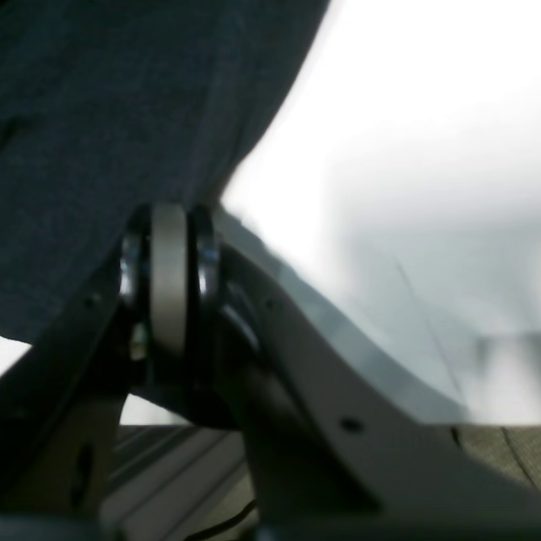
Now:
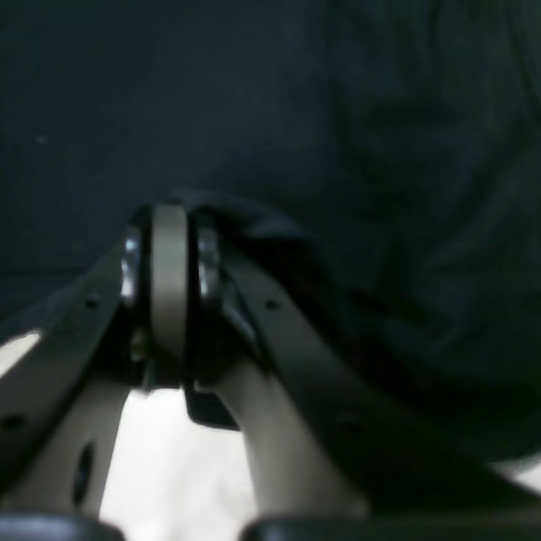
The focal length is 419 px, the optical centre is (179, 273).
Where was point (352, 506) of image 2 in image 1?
on the gripper
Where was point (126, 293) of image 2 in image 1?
on the gripper
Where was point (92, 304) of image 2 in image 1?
on the gripper
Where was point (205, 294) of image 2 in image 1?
on the gripper
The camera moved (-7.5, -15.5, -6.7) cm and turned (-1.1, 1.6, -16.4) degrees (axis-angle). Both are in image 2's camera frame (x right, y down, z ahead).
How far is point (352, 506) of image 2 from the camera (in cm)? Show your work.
Match in image 1: it moves with the camera, so can't triangulate
Depth by eye ≈ 4.6 cm
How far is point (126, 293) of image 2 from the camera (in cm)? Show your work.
Match in image 1: it moves with the camera, so can't triangulate
Depth by eye ≈ 8.9 cm
